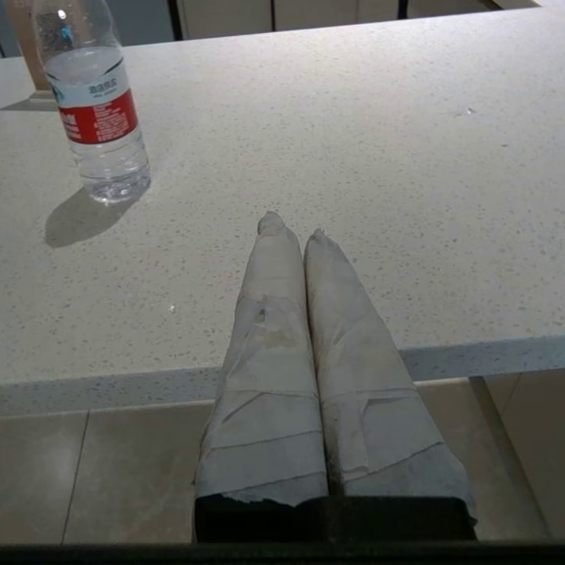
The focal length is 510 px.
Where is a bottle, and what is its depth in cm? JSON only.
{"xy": [99, 103], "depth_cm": 40.4}
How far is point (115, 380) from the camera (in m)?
0.331
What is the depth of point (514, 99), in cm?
54.8
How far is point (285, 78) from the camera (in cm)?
62.8
